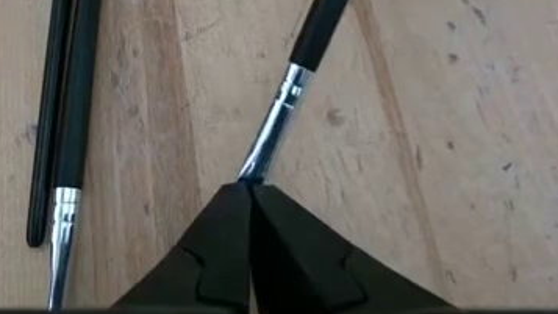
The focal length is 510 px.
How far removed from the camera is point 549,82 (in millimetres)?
114

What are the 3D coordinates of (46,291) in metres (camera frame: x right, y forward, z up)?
(-0.046, 0.097, -0.027)

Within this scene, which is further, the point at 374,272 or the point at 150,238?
the point at 150,238

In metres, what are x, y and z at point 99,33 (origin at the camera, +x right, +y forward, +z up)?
(-0.041, 0.109, 0.028)

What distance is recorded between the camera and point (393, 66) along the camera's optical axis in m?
0.113

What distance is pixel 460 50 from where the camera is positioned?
0.114 metres

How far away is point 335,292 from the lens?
0.214 feet

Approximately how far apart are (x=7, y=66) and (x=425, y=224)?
9.5cm

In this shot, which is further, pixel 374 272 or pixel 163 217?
pixel 163 217

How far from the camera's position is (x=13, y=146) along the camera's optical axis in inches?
3.99

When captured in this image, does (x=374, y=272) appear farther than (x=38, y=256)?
No

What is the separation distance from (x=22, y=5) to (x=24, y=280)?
0.062 metres

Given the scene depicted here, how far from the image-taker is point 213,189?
0.105m

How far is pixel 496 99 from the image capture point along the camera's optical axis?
112 millimetres

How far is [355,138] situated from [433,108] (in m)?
0.017

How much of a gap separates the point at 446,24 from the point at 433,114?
0.070 feet

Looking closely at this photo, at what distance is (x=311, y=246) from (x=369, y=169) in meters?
0.034

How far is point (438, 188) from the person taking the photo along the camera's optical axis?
0.353 feet

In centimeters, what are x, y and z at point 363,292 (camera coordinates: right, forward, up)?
(1.0, 6.6, -1.6)

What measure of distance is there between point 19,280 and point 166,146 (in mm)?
40

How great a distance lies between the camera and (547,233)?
0.108 metres
